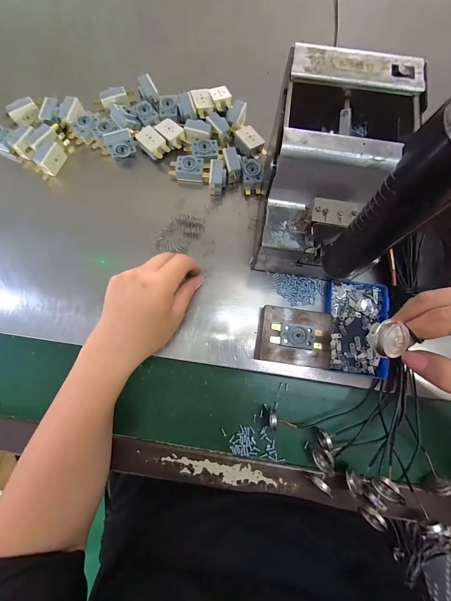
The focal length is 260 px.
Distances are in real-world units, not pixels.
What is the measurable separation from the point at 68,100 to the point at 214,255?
0.317 meters

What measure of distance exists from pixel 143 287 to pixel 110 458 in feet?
0.672

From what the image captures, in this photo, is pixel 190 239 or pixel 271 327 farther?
pixel 190 239

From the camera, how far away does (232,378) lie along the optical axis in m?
0.337

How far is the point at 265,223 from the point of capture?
27.4cm

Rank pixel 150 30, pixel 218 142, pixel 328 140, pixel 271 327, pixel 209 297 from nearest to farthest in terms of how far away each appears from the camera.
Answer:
1. pixel 328 140
2. pixel 271 327
3. pixel 209 297
4. pixel 218 142
5. pixel 150 30

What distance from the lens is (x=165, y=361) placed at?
1.116ft

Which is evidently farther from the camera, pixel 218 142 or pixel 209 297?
pixel 218 142

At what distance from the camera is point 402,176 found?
141 millimetres

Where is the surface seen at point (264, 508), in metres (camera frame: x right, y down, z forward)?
(0.046, 0.243, 0.303)

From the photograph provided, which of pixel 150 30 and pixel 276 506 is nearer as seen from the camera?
pixel 276 506

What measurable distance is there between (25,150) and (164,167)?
190mm

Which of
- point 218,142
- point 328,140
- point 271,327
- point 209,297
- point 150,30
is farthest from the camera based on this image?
point 150,30

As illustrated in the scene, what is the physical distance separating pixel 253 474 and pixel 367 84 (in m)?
0.417

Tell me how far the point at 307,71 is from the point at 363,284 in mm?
235

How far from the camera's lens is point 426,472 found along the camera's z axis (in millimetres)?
311

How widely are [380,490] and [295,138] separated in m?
0.351

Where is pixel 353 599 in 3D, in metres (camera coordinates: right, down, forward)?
(0.109, 0.254, 0.221)

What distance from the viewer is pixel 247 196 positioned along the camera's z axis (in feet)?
1.226

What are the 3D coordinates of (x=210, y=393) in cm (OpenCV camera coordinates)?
(-1.9, 11.9, 33.5)

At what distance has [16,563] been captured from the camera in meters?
0.224

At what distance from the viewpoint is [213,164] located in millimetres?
350

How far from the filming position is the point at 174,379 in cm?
33.6
